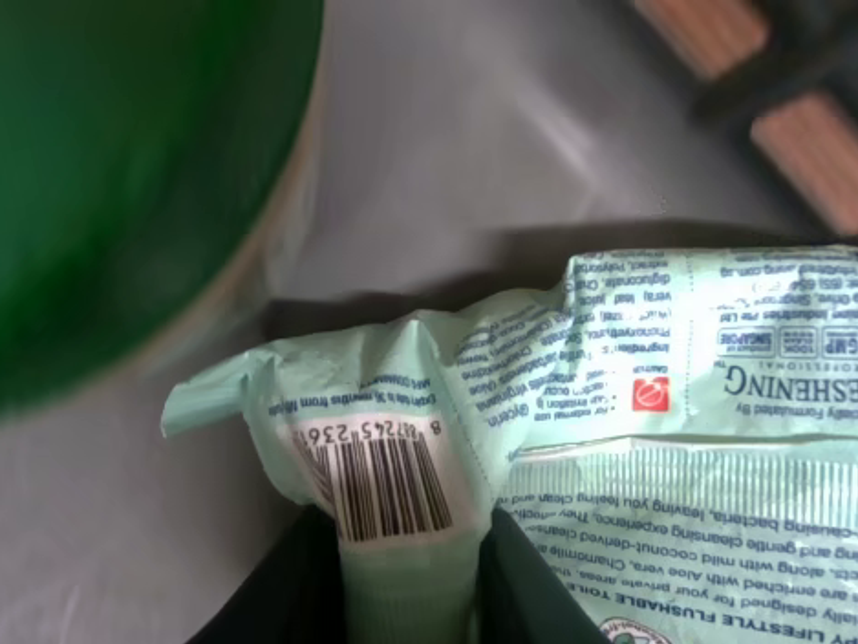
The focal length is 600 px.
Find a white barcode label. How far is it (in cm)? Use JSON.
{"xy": [377, 458], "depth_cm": 7.9}
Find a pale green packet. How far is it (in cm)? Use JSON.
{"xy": [703, 385], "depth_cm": 8.5}
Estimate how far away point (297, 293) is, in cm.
9.9
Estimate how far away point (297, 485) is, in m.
0.082
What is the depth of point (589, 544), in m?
0.086
